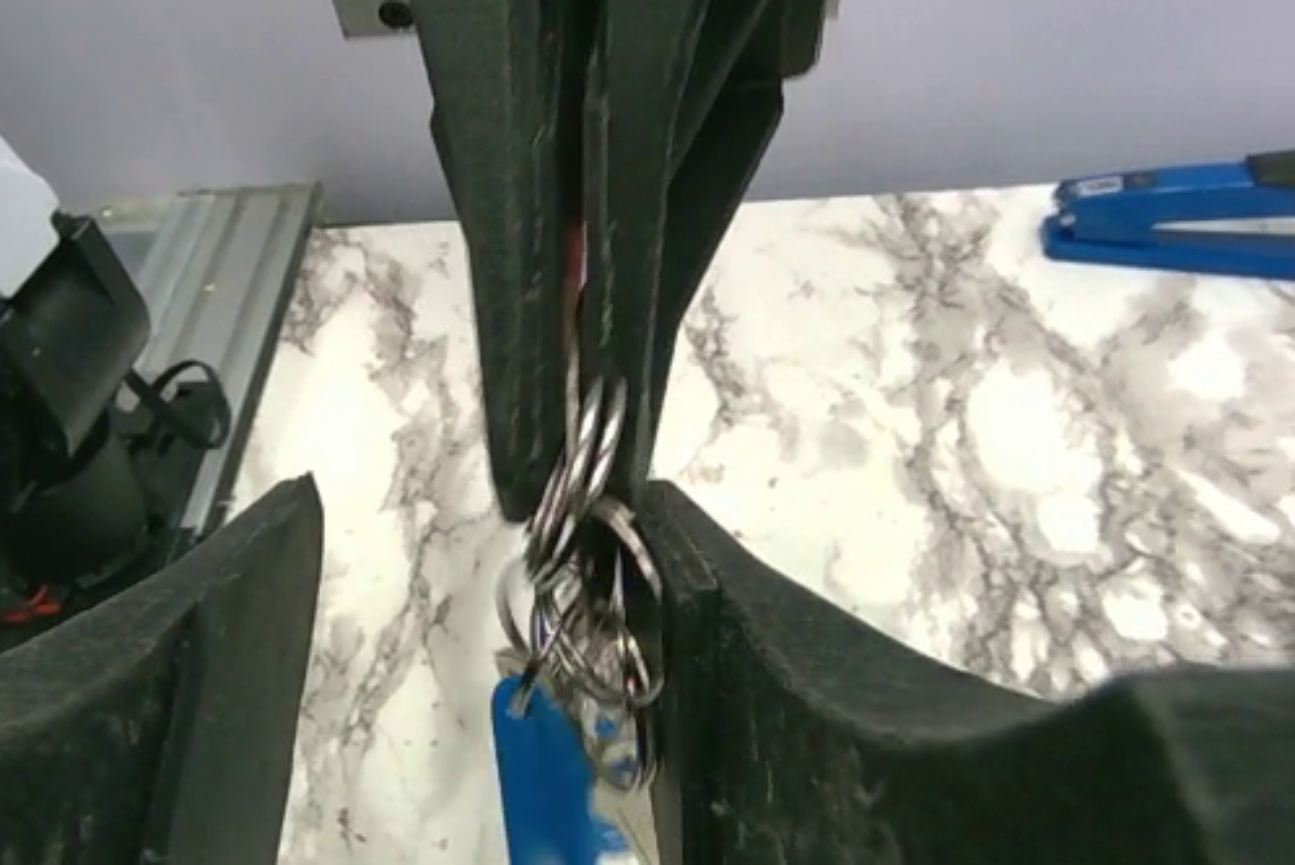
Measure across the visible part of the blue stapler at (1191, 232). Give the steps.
Actual size ~ 5.2 cm
Edges: (1191, 167), (1191, 271)
Size in pixels = 271 - 167 = 104 px
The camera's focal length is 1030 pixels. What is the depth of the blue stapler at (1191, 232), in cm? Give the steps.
Distance from the camera = focal length * actual size / size in pixels = 1030 * 5.2 / 104 = 51.5 cm
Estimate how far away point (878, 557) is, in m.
0.400
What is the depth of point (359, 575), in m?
0.418
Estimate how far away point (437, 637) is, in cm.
39.1
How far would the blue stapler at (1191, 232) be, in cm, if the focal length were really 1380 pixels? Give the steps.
Distance from the camera = focal length * actual size / size in pixels = 1380 * 5.2 / 104 = 69.0 cm
